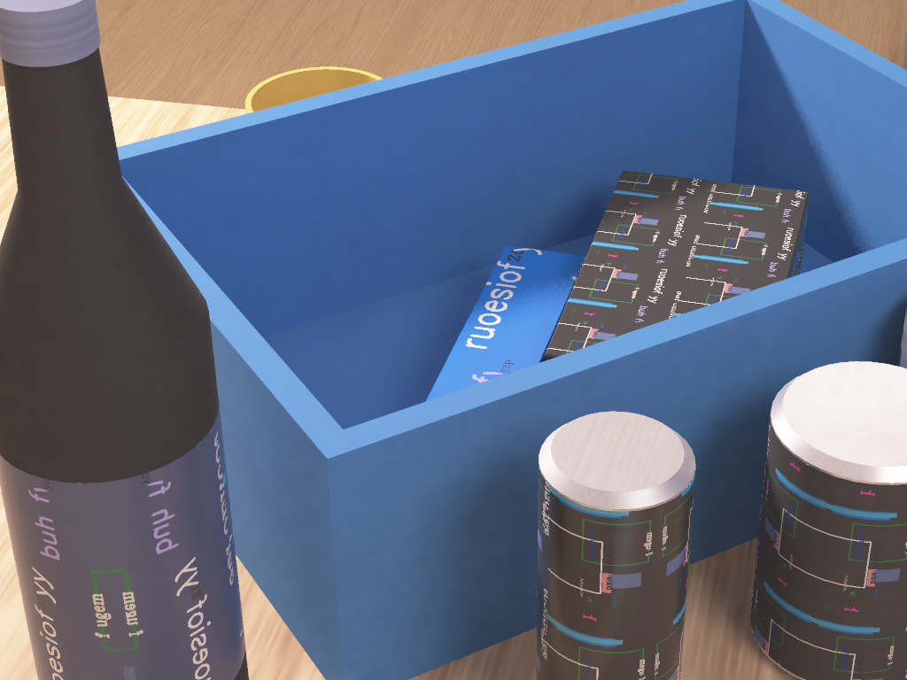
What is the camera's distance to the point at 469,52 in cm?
309.3

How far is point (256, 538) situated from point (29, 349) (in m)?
0.207

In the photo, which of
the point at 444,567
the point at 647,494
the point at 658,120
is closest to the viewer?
the point at 647,494

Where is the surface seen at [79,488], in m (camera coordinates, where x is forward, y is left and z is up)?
(0.583, 0.119, -0.047)

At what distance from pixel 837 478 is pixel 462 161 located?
0.336 meters

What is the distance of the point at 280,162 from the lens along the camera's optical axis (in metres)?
0.870

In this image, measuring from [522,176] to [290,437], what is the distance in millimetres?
321

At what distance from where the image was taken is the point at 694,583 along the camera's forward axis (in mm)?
761

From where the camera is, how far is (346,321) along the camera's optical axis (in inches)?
36.46

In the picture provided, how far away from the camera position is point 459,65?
2.963 ft

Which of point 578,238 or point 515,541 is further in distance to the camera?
point 578,238

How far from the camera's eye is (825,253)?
97.0cm

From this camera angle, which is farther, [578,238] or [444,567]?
[578,238]

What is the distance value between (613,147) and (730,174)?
0.292ft

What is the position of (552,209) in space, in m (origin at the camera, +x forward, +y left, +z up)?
(0.971, -0.052, 0.069)

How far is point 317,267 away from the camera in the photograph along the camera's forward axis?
0.912 metres

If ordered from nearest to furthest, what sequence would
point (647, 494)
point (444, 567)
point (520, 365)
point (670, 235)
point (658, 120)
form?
point (647, 494)
point (444, 567)
point (520, 365)
point (670, 235)
point (658, 120)

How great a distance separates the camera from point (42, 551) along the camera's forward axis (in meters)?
0.604

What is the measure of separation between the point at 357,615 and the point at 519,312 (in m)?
0.220

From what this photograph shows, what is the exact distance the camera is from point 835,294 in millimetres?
733

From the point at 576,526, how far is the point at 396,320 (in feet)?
1.095

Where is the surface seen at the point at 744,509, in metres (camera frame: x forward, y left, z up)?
(0.771, -0.123, -0.072)

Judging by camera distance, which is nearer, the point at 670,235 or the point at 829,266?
the point at 829,266
